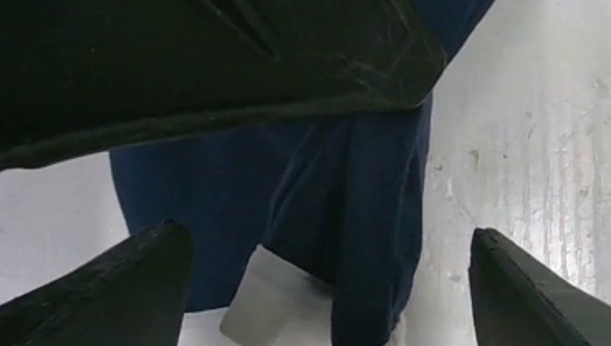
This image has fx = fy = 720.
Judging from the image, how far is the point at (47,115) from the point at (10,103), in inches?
~0.2 in
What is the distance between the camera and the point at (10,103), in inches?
~3.5 in
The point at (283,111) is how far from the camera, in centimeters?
~11.2 cm
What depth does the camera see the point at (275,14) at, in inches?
~4.2 in
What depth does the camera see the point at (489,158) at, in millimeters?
~206 mm
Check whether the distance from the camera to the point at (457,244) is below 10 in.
yes
